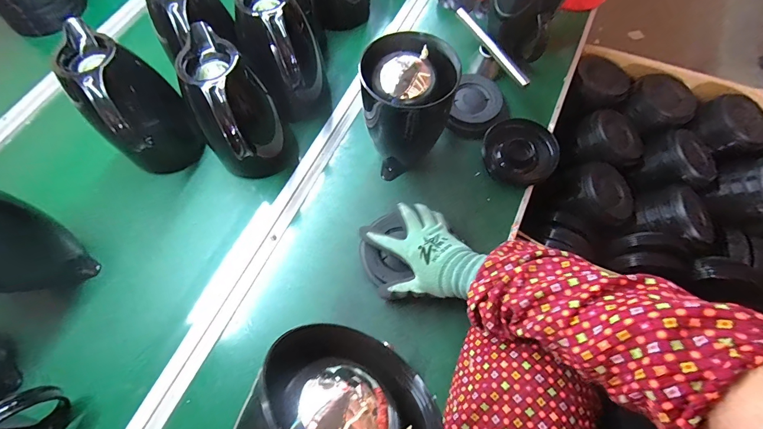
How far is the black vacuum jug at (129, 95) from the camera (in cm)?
52.4
